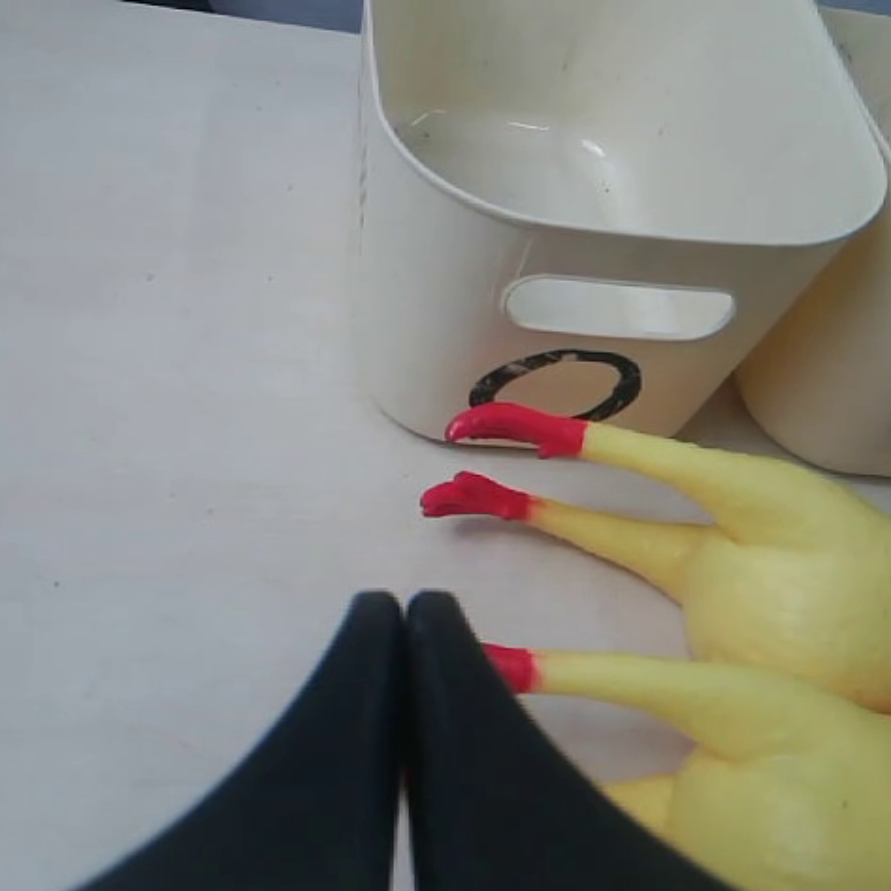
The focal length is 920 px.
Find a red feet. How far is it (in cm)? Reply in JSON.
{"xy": [556, 437], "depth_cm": 31.7}
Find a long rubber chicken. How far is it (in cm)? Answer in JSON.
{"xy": [841, 594], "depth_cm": 28.9}
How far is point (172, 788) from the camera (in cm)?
30.4
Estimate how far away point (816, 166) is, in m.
0.350
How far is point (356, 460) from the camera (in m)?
0.390
